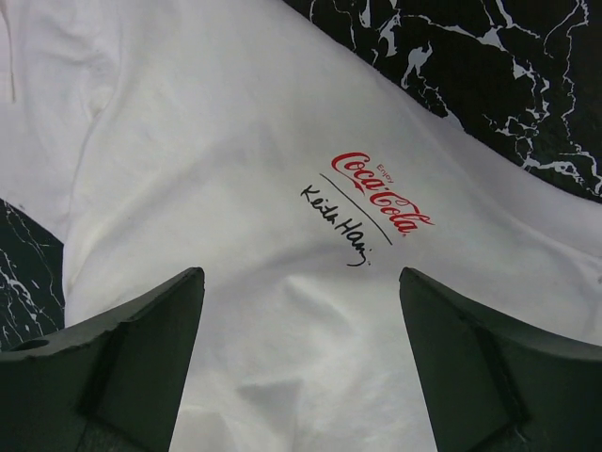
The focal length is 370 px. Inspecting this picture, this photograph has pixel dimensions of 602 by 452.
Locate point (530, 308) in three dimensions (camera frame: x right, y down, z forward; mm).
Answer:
(120, 42, 195)

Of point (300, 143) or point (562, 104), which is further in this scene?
point (300, 143)

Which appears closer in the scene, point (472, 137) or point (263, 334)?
point (472, 137)

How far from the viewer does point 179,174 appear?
246 millimetres

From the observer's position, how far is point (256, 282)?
24.3 centimetres

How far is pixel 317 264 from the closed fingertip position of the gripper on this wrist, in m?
0.081

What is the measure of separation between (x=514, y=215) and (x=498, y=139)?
0.040m

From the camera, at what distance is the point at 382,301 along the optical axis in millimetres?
223

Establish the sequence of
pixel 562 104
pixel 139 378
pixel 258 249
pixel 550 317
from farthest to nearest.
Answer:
pixel 258 249
pixel 550 317
pixel 562 104
pixel 139 378

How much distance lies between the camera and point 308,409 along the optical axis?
0.834 feet

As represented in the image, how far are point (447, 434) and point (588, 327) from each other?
13.4 cm

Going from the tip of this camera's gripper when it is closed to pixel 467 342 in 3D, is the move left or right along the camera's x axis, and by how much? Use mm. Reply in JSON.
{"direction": "right", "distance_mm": 42}

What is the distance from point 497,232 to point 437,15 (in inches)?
4.47

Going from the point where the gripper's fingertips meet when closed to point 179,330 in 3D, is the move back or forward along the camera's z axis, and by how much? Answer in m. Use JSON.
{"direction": "back", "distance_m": 0.027}

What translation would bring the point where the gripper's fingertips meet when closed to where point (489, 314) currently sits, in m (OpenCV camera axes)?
(0.050, 0.003, -0.054)

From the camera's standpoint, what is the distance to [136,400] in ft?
0.301

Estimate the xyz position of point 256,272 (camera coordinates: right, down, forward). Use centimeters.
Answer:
(-3.2, 2.8, 24.2)

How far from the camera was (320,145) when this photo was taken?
0.214 metres

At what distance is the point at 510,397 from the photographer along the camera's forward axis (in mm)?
72

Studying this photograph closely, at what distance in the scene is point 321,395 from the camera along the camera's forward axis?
249 millimetres

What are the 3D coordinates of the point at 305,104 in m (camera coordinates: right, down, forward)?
(0.000, -0.071, 0.209)

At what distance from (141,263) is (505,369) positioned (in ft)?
0.837

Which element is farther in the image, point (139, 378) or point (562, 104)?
point (562, 104)

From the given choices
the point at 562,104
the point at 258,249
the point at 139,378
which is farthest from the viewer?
the point at 258,249

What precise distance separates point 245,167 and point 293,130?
0.129 feet

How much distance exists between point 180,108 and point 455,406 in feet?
0.726

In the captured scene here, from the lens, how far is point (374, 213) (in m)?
0.213
